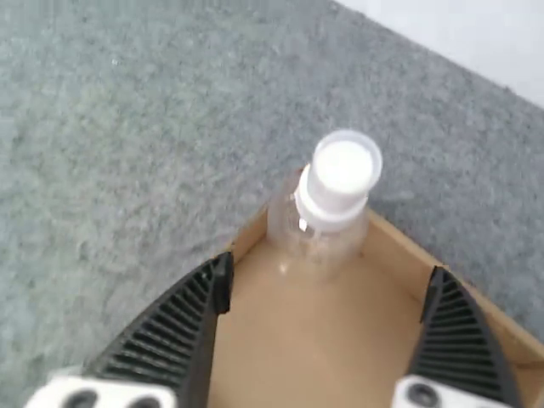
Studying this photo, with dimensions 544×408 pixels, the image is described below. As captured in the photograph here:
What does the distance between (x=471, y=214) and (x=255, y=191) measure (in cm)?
18.3

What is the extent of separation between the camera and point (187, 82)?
35.0cm

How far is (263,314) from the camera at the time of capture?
0.874ft

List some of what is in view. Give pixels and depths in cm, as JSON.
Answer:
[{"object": "box", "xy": [280, 341], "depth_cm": 25.9}]

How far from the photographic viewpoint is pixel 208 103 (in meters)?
0.342

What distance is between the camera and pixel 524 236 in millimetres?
323

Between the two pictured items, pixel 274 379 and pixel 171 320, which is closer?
pixel 171 320

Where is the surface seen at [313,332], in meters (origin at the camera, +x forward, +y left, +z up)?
(0.264, -0.023, -0.088)

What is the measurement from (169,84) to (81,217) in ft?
0.466

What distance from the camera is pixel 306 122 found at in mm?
344

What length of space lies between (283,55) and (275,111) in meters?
0.065

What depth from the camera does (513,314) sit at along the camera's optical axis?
29.6 centimetres

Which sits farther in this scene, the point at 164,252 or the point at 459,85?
the point at 459,85

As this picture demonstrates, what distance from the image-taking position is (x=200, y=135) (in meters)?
0.327

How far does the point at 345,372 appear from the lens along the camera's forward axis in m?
0.254

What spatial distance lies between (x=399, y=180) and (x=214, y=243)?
167 millimetres

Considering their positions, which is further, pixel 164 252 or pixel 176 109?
pixel 176 109

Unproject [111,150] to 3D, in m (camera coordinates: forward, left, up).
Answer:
(0.311, 0.136, 0.044)
